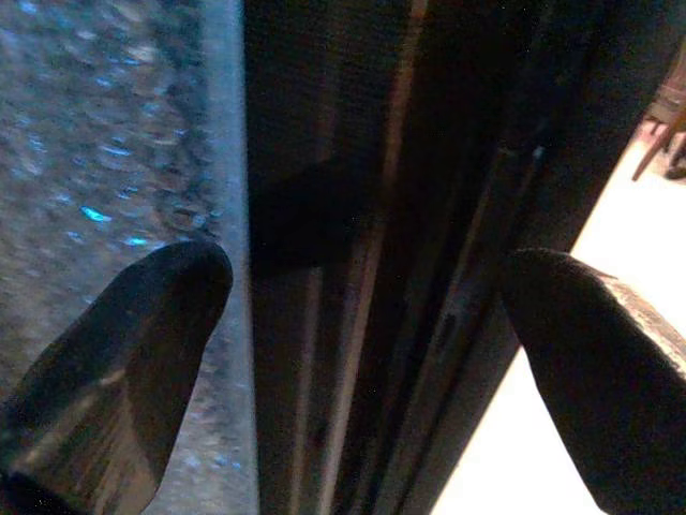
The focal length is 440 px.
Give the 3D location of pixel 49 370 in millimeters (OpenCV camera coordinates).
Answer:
(-38, 15, 56)

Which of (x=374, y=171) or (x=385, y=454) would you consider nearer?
(x=374, y=171)

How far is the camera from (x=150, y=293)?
6.8 centimetres

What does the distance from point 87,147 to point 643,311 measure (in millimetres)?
109

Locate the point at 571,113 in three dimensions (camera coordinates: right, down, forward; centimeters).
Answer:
(5.0, -3.1, 9.4)

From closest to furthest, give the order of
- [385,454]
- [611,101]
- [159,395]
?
[159,395], [611,101], [385,454]

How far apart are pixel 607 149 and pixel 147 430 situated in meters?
0.111

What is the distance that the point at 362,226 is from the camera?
0.109 metres

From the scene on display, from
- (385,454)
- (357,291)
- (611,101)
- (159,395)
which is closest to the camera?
(159,395)

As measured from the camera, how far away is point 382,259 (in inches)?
4.68

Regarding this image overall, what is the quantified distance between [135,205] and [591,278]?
0.301 ft

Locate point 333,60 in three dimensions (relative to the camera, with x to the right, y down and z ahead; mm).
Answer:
(-2, -39, 86)

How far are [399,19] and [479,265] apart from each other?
66 millimetres

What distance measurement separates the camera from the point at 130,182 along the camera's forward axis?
9.3 centimetres

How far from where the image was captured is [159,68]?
0.084 meters

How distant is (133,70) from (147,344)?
2.12 inches

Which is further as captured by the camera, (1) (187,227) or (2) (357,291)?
(2) (357,291)

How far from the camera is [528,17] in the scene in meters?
0.085

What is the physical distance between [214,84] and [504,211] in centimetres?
7.3

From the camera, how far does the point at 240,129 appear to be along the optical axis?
0.296ft

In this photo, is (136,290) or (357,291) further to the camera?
(357,291)

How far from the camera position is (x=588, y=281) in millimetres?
73

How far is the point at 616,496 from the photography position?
0.211 ft
